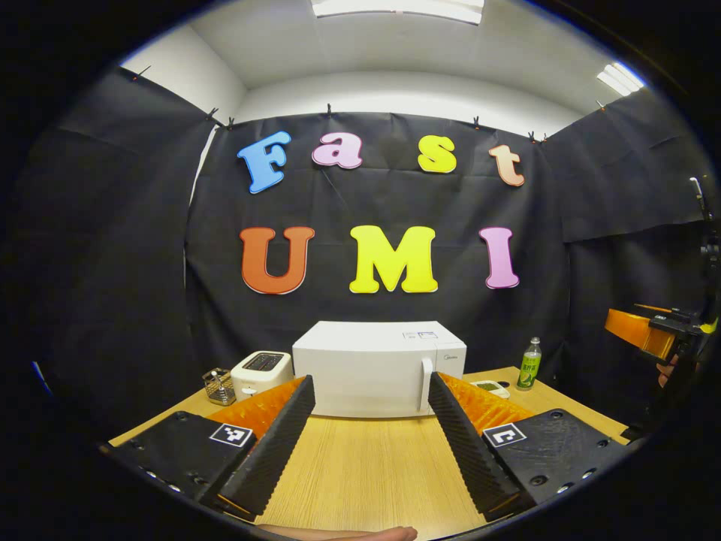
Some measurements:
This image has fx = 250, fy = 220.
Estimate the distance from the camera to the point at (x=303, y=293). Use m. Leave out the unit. 0.936
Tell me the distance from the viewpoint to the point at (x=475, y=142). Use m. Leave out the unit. 0.981
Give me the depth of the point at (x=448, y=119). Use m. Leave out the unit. 0.992
